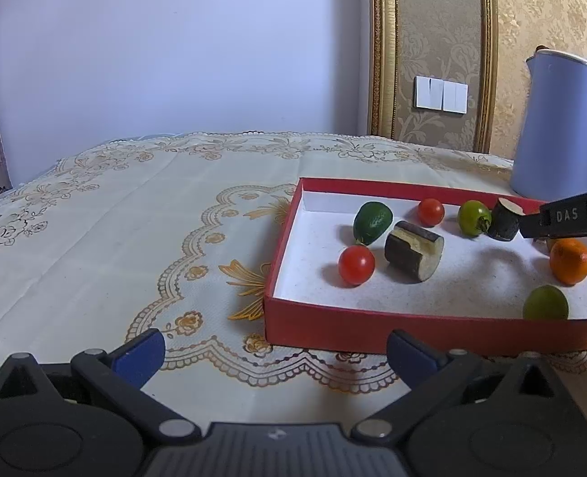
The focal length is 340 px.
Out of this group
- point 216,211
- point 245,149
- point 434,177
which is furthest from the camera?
point 245,149

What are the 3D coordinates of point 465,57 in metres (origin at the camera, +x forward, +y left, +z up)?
(0.791, -0.509, 0.530)

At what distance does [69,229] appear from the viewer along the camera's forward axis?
1.011 ft

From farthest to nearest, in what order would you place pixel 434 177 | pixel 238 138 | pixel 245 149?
pixel 238 138
pixel 245 149
pixel 434 177

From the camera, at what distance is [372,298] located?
22.0 cm

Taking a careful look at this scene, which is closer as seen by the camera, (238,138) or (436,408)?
(436,408)

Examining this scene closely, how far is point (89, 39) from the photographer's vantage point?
0.746 meters

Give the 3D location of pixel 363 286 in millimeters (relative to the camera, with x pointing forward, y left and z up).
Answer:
(232, -49, -33)

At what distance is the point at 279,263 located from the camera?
20.7 cm

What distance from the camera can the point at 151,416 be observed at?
61mm

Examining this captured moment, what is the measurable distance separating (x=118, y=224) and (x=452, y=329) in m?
0.319

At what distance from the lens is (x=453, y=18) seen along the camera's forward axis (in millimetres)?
736

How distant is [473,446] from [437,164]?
1.756 ft

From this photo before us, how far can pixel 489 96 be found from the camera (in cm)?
83.7

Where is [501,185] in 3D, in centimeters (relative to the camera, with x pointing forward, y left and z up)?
(45.4, -32.9, 8.5)

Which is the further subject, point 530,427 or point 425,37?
point 425,37

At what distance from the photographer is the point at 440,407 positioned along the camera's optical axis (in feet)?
0.223

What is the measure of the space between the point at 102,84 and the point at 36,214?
0.688m

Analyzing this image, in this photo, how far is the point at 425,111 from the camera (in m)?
0.867

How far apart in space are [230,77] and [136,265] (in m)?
0.778

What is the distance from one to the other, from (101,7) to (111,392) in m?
1.102

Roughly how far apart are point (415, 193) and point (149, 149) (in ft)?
1.597

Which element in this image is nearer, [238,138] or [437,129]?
[238,138]
